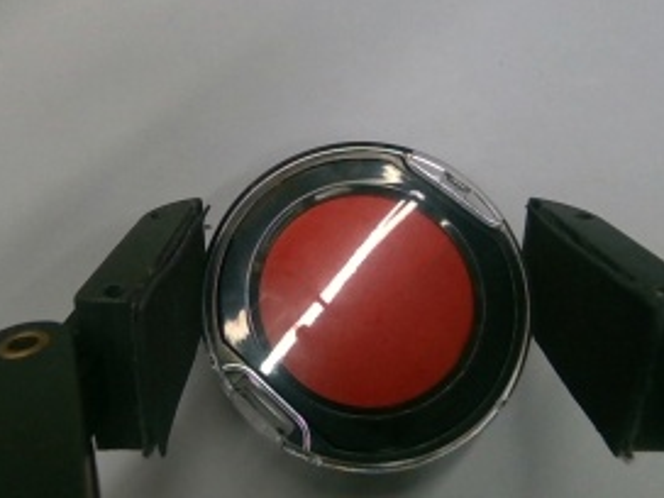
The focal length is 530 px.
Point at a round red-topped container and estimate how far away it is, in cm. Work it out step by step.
Pixel: (369, 306)
Opposite edges: (206, 307), (526, 307)
Span in the image = 526 - 206 = 320 px
Actual span ≈ 5.1 cm
Depth = focal length * actual span / span in the image = 530 * 5.1 / 320 = 8.4 cm
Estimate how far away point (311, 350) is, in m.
0.082
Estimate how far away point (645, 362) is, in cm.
6.4
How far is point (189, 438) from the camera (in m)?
0.104
